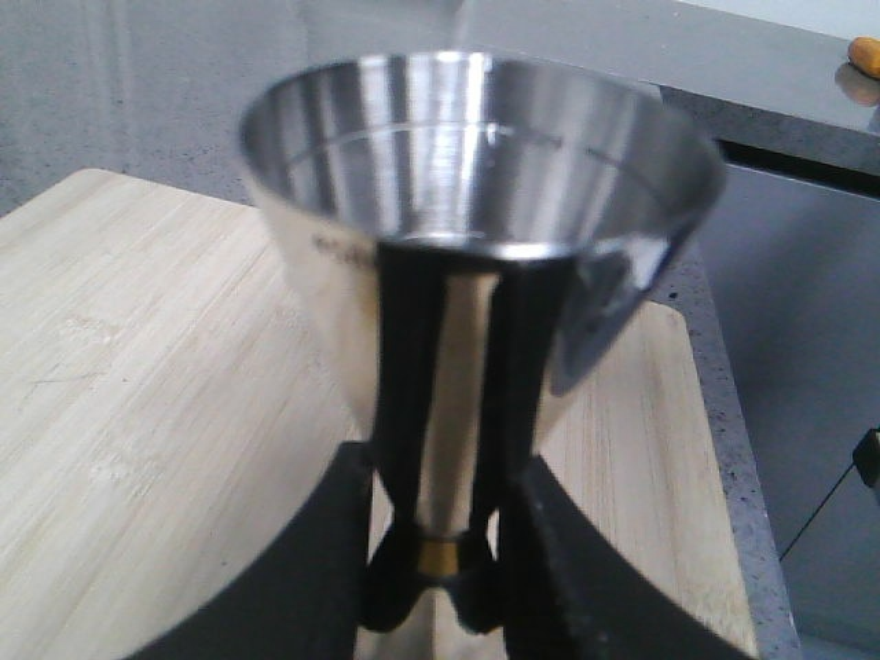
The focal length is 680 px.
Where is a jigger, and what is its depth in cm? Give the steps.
Location: (475, 212)
Opposite edges: (478, 52), (499, 628)
Apparent span = √((499 − 478)² + (628 − 52)²) = 576 px
Real span ≈ 9.6 cm
Distance = focal length × real span ÷ apparent span = 680 × 9.6 ÷ 576 = 11.3 cm
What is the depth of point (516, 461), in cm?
9.5
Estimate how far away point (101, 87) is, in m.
0.431
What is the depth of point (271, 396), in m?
0.230
